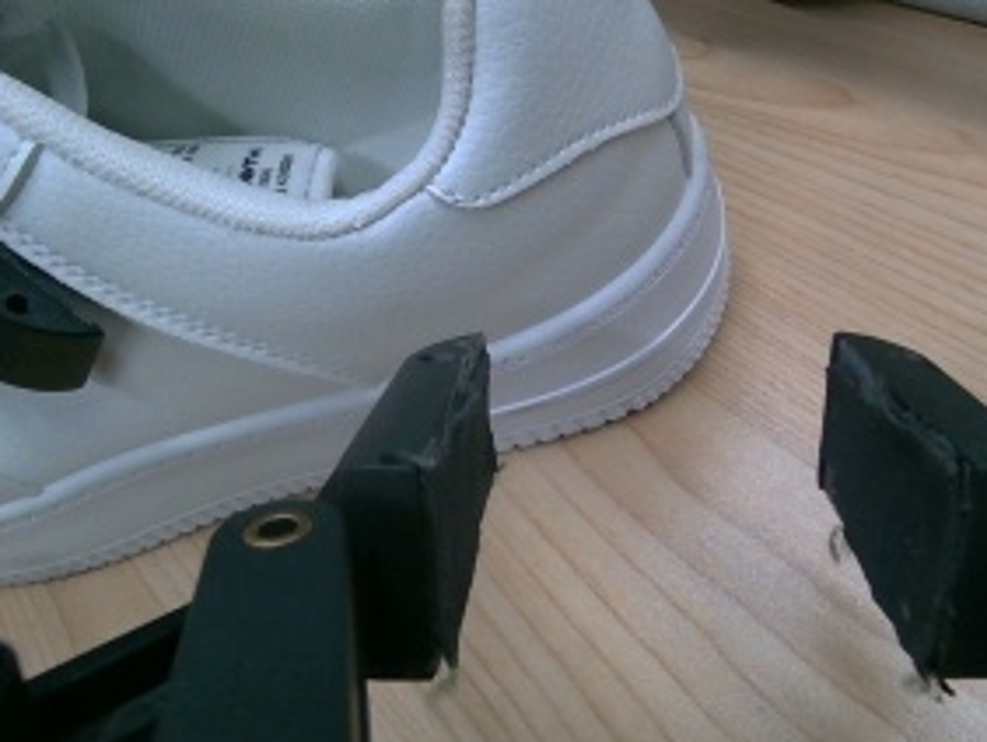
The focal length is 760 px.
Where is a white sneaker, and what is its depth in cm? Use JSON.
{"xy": [488, 201], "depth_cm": 11.9}
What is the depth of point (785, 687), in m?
0.134
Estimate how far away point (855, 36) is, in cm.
22.0
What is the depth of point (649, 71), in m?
0.128
